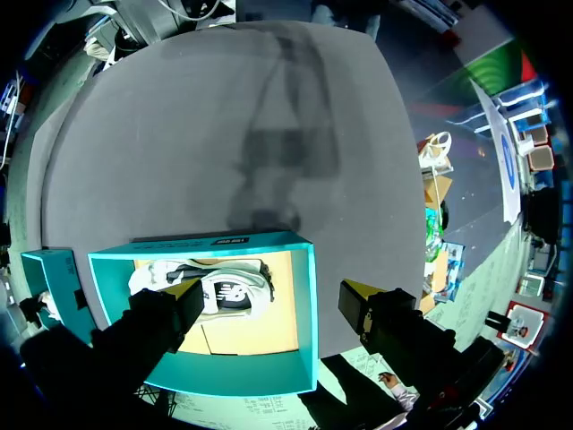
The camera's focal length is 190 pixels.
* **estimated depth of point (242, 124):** 35.3 centimeters
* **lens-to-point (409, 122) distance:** 39.9 centimeters
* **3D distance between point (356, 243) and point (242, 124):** 34.6 centimeters
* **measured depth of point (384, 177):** 38.9 centimeters
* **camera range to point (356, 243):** 38.3 centimeters
